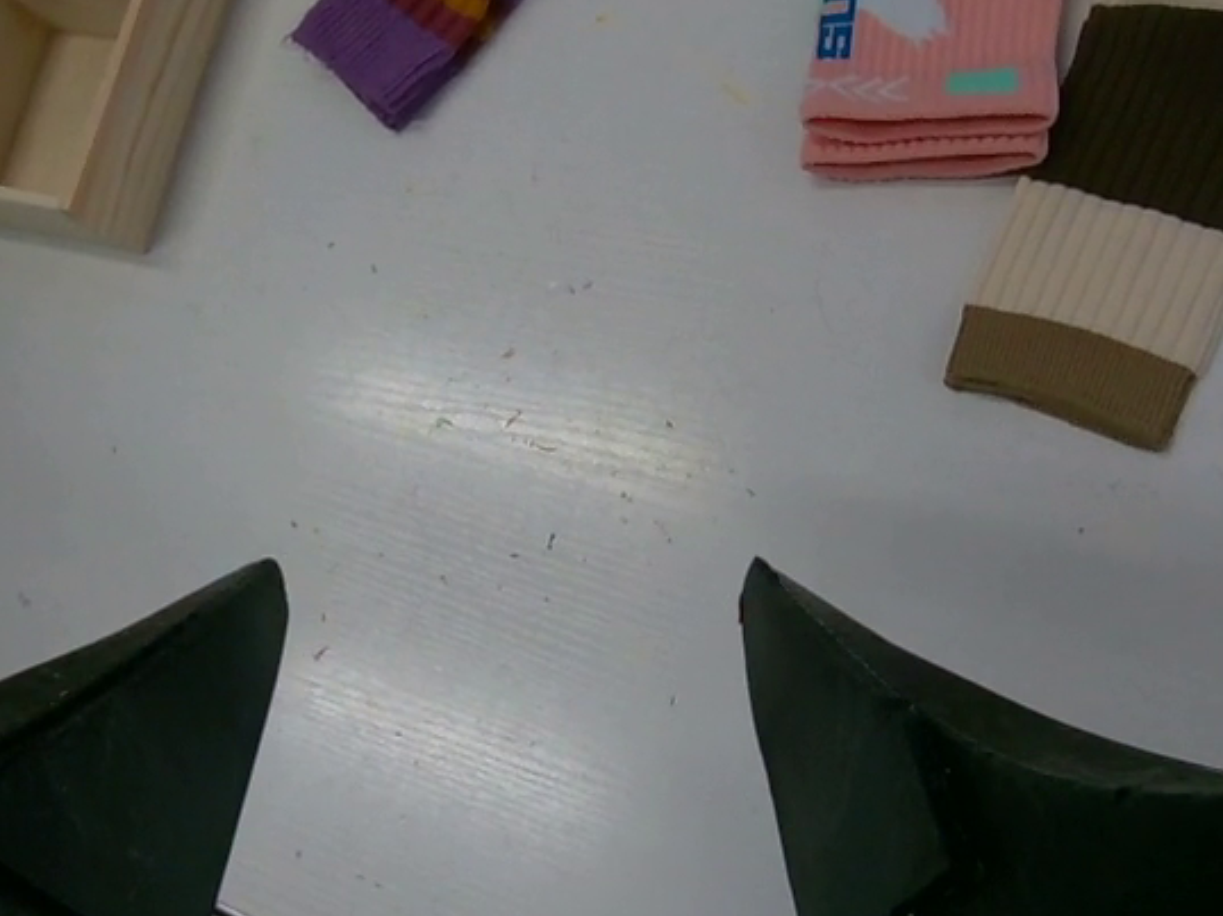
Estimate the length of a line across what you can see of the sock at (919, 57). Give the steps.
True span ≈ 7.7 cm
Opposite edges: (817, 57), (1053, 57)
Apparent span = 1053 - 817 = 236 px
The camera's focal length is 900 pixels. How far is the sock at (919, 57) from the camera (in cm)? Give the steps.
Depth = focal length · true span / apparent span = 900 · 7.7 / 236 = 29.4 cm
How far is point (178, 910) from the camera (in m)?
0.107
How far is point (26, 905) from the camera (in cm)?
7.7
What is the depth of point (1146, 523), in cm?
28.3
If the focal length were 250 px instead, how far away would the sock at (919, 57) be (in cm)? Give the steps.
Depth = focal length · true span / apparent span = 250 · 7.7 / 236 = 8.2 cm
